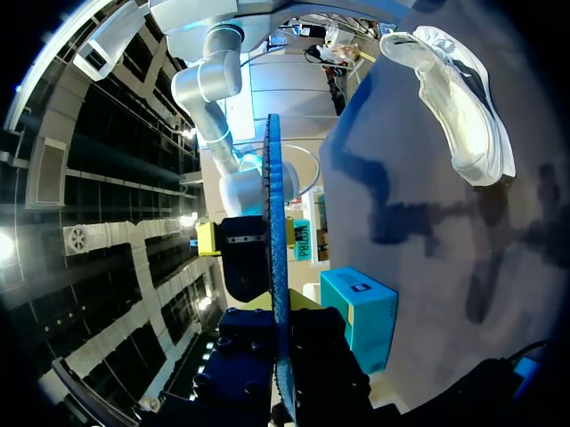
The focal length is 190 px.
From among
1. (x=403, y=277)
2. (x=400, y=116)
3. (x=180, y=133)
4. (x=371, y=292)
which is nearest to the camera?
(x=400, y=116)

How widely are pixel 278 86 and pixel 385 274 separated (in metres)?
2.599

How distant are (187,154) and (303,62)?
4.642 m

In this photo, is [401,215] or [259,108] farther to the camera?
[259,108]

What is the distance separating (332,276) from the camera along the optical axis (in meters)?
0.672

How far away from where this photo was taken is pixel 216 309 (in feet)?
19.494

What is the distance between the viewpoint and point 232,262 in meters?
0.222

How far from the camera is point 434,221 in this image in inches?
11.35

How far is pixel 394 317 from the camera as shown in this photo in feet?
1.339

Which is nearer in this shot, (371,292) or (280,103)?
(371,292)

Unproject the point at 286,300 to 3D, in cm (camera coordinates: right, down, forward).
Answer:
(0.1, 3.5, 7.5)

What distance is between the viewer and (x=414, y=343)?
303 mm

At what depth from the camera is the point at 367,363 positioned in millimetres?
398

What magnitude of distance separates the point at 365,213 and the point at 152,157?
5.009 meters

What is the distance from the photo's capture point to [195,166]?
562.6 centimetres

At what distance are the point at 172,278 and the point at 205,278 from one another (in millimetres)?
1636

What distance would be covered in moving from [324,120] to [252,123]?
1.010 metres

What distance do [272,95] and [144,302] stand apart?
4785 millimetres

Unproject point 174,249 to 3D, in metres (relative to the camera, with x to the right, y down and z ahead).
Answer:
(-3.100, 0.897, 4.655)

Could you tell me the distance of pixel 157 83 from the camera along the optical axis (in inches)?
125.44

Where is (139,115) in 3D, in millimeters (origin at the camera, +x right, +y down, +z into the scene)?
(-3406, -2434, 2967)

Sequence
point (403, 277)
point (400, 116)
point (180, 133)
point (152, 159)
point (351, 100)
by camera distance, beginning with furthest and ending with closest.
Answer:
point (180, 133), point (152, 159), point (351, 100), point (403, 277), point (400, 116)

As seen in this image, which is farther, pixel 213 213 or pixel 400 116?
pixel 213 213
